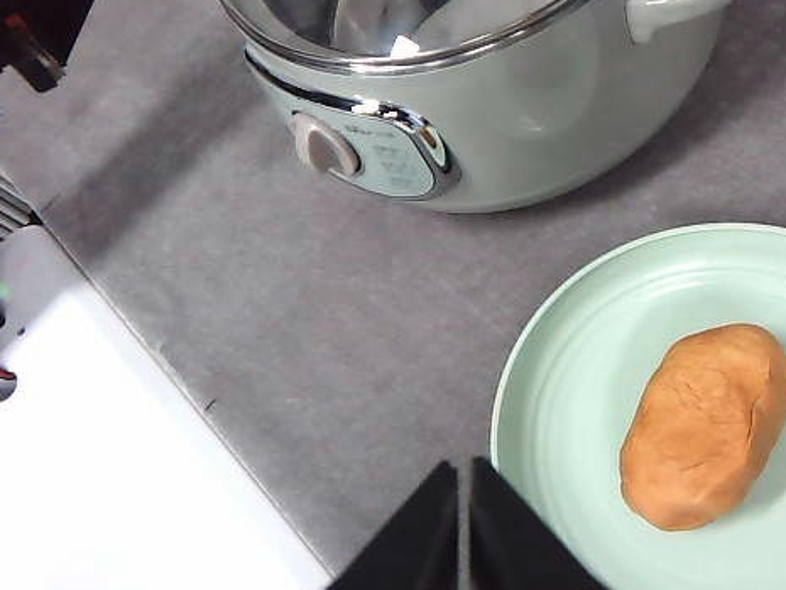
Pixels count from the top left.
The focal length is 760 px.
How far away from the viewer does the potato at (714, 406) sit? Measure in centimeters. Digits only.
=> 30.1
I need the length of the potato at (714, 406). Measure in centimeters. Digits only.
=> 9.0
